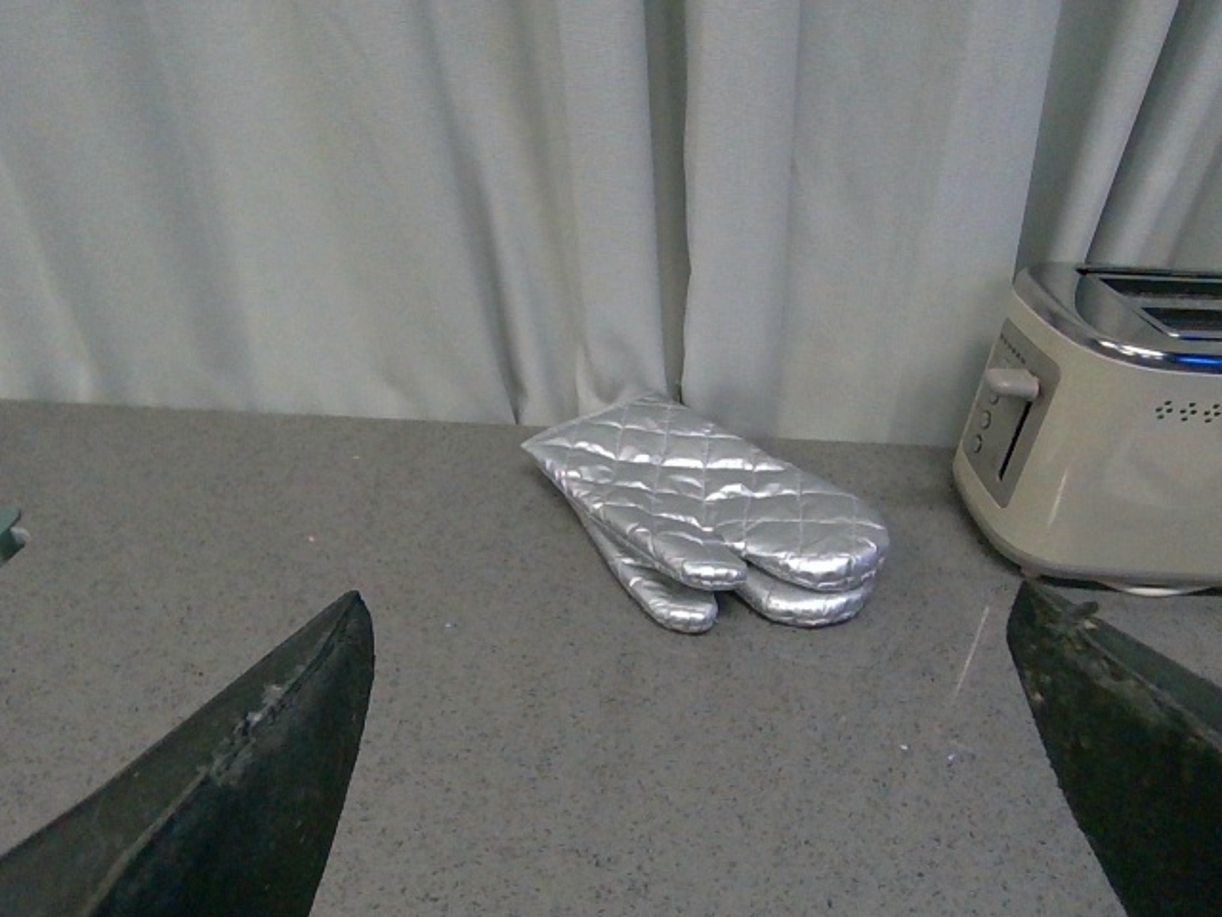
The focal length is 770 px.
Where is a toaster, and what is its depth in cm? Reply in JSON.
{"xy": [1089, 453], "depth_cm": 47.2}
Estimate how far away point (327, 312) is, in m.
0.667
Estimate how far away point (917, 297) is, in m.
0.613
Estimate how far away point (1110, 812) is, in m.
0.082
